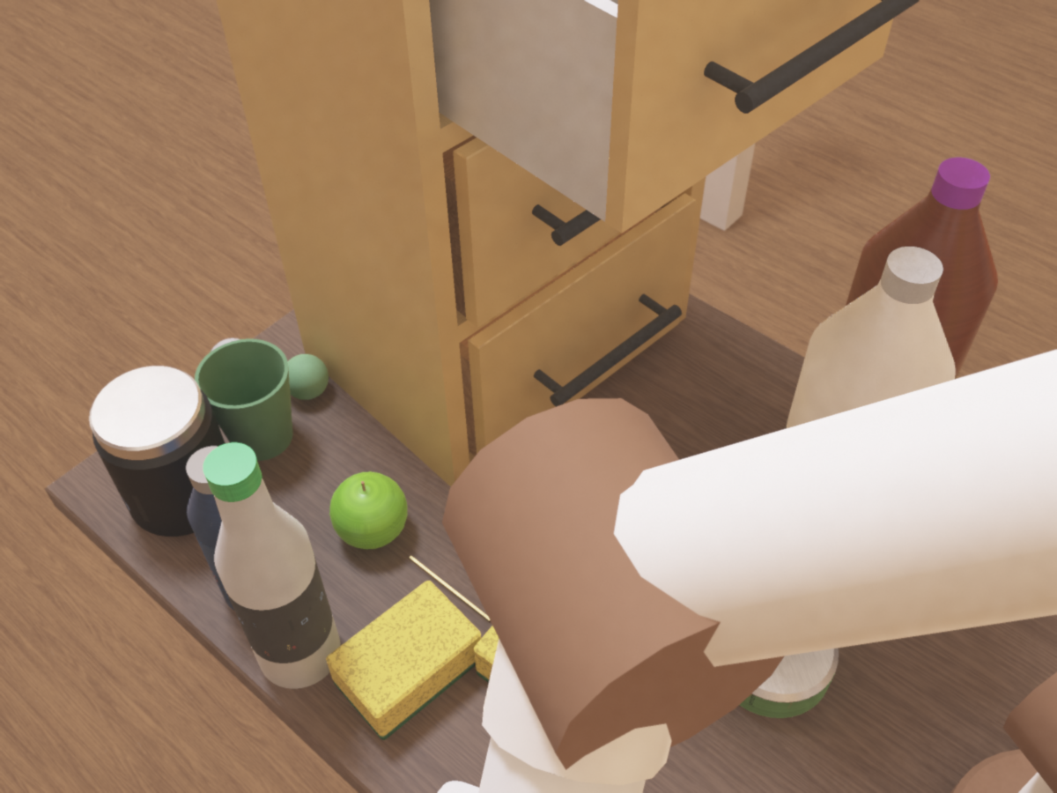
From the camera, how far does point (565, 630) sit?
399mm

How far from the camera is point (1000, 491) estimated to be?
31.9 cm

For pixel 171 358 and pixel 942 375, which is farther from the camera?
pixel 171 358

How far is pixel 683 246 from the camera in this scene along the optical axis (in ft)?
2.937

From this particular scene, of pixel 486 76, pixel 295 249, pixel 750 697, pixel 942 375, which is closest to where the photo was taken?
pixel 486 76

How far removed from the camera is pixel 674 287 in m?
0.927

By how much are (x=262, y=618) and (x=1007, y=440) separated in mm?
505

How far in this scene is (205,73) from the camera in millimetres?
2675

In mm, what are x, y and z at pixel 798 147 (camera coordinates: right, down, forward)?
(617, -569, 2460)

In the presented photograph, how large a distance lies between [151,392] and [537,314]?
0.963 ft

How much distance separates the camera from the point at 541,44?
529mm

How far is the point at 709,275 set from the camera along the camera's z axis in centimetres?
219.3

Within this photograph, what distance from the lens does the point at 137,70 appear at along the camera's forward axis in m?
2.688

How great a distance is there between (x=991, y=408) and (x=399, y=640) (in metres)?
0.510

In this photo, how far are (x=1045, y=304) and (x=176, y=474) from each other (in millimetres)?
1867

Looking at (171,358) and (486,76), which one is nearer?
(486,76)

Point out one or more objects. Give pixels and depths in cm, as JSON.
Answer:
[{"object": "jar", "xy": [153, 442], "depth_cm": 77.1}, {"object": "cup", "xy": [248, 383], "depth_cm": 90.8}]

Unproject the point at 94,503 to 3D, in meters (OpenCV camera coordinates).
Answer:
(-0.354, 0.087, 0.878)
